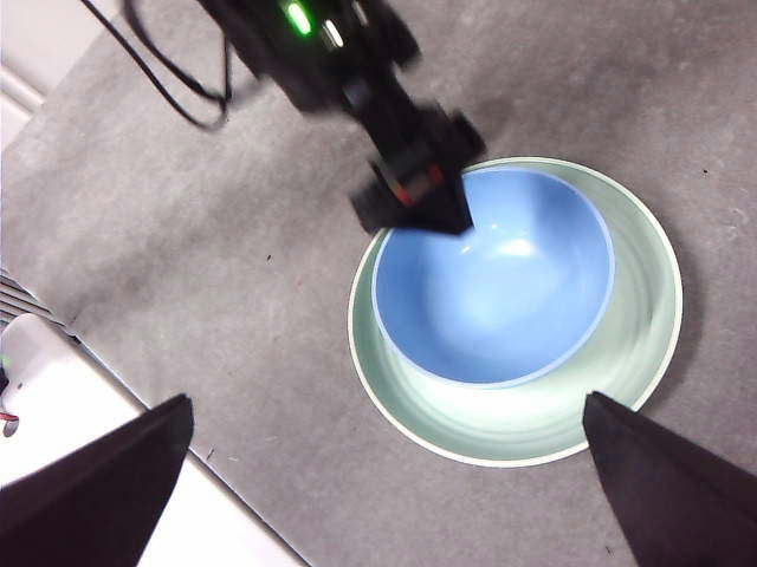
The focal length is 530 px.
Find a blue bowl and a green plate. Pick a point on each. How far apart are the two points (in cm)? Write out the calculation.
Blue bowl: pixel (487, 307), depth ≈ 34.6 cm
Green plate: pixel (518, 425), depth ≈ 30.6 cm
Gap in the image plane ≈ 6.7 cm
Depth gap = 34.6 - 30.6 = 4.0 cm
Distance = √(gap in the image plane² + depth gap²) = √(6.7² + 4.0²) = 7.8 cm
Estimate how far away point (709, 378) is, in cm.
28.7
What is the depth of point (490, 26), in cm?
44.8
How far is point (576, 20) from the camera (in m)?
0.417
